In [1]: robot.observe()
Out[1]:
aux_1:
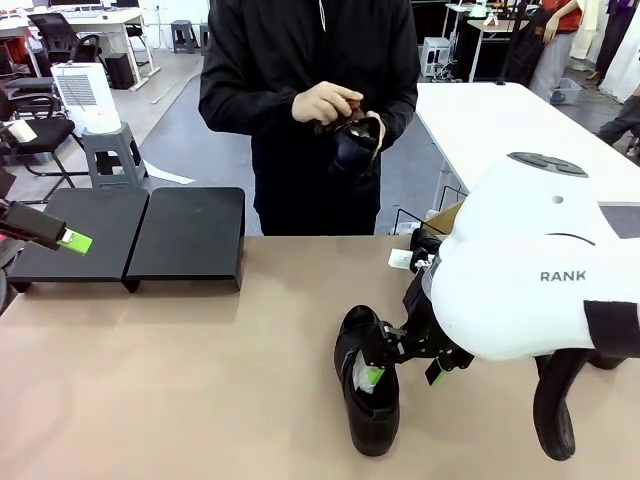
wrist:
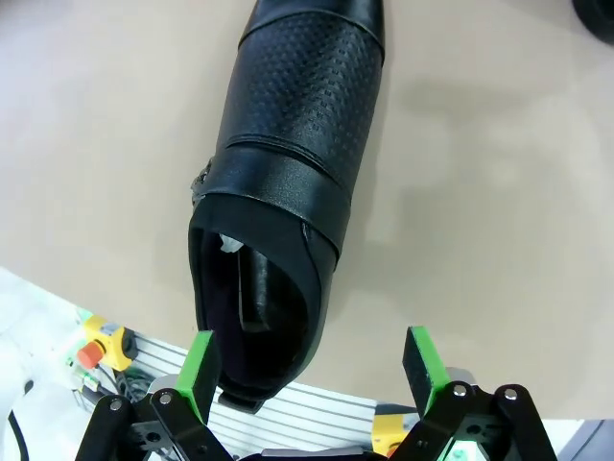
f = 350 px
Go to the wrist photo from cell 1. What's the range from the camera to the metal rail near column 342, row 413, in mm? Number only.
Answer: 466
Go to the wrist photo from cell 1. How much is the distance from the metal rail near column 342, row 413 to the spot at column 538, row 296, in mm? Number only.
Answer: 355
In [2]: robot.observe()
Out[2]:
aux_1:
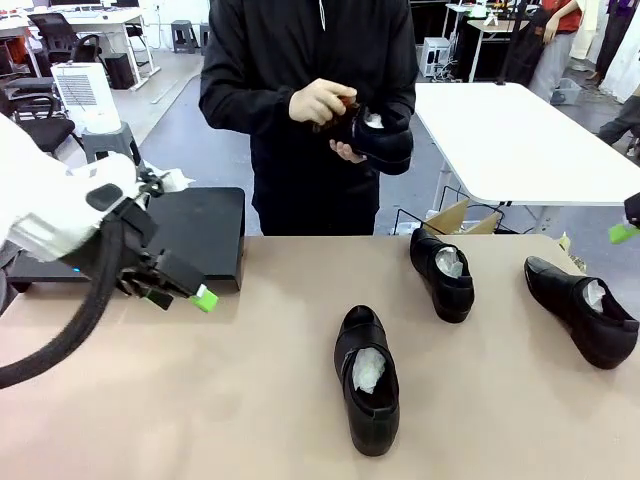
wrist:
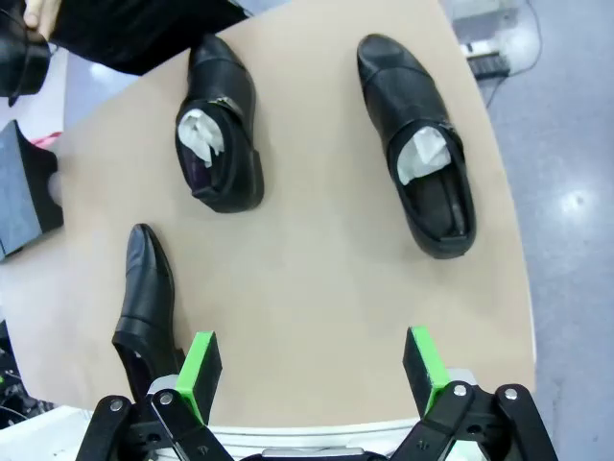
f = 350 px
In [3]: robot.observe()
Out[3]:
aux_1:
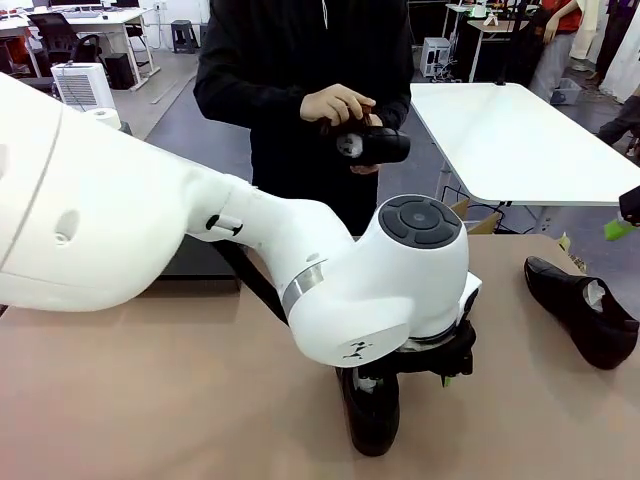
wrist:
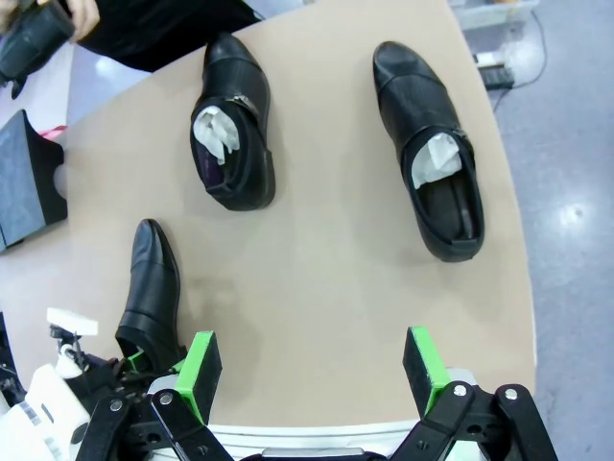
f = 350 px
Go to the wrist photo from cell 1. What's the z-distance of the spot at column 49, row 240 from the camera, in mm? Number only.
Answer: 317
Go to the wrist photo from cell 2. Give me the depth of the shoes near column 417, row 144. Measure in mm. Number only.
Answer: 306
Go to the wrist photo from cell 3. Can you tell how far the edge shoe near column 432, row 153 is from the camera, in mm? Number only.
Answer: 314
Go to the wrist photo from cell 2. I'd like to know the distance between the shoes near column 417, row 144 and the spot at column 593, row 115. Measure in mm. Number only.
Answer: 1307
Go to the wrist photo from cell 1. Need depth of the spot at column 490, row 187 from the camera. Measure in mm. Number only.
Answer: 194
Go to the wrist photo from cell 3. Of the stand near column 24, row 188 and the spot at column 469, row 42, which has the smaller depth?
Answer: stand near column 24, row 188
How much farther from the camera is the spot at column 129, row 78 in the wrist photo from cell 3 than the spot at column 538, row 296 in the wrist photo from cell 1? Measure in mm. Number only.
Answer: 1488
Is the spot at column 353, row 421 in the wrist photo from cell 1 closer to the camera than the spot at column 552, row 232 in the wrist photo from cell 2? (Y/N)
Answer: Y
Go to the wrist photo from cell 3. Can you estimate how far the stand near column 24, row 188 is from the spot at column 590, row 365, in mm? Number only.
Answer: 1882
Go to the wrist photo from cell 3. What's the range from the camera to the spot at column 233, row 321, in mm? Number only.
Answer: 471
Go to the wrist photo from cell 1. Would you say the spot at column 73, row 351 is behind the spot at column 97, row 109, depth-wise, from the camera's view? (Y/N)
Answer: Y
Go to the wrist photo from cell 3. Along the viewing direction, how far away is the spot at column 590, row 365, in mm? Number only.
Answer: 1007
